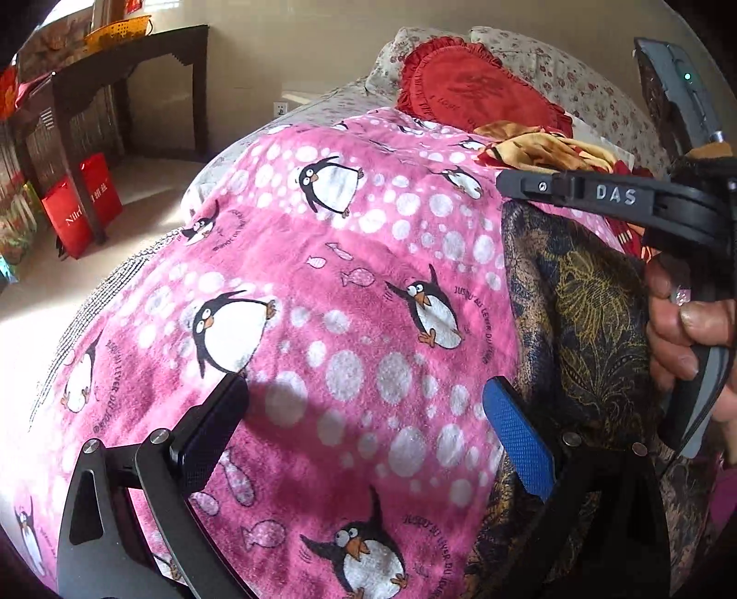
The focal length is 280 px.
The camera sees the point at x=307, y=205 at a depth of 0.203 m.
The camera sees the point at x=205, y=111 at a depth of 1.069 m.
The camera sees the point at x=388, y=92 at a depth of 0.628 m.
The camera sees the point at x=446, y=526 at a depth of 0.100 m.
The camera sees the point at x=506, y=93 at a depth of 0.456 m.
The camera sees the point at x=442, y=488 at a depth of 0.111 m.
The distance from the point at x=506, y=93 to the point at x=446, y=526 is 0.739 m.
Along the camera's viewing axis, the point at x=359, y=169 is 0.206 m out.
